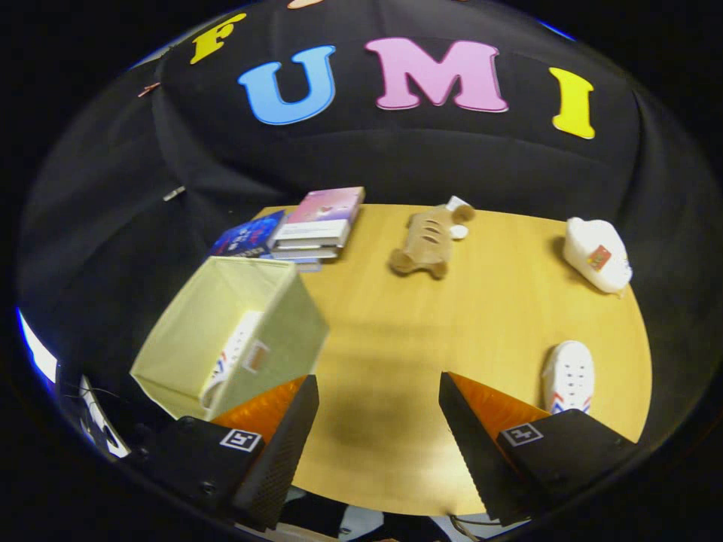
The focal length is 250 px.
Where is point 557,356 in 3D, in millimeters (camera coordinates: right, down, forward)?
(268, 133, 241)

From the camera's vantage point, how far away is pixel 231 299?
435 mm

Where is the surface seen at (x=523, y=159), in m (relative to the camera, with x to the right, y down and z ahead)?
(0.463, -0.384, 0.541)

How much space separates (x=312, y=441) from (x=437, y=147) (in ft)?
2.681

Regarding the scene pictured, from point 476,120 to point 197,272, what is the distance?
0.771 metres

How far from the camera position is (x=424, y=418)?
0.891ft

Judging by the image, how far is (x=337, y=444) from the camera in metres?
0.260

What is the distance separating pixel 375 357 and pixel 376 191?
24.04 inches

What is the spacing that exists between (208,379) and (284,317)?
10.22 inches

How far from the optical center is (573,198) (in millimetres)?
559

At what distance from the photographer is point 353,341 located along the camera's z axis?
40.1 cm

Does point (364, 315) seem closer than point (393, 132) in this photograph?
Yes

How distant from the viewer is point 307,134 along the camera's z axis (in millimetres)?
664

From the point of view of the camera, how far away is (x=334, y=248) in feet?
1.684

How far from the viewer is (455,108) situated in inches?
19.42

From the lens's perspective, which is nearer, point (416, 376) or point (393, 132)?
point (416, 376)

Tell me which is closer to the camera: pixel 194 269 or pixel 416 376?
pixel 416 376

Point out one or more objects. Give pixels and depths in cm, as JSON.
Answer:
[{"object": "storage box", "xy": [230, 339], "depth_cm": 42.8}, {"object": "bare wooden table", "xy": [418, 331], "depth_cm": 39.2}]
